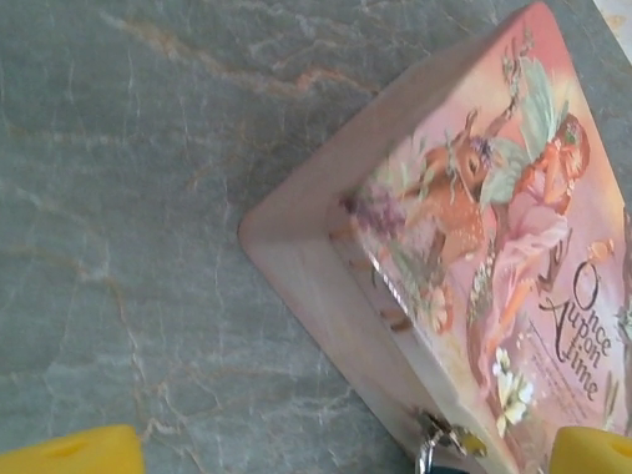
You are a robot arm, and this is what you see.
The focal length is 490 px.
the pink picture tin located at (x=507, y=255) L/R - Right.
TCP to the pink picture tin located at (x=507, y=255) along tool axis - 12.8 centimetres.
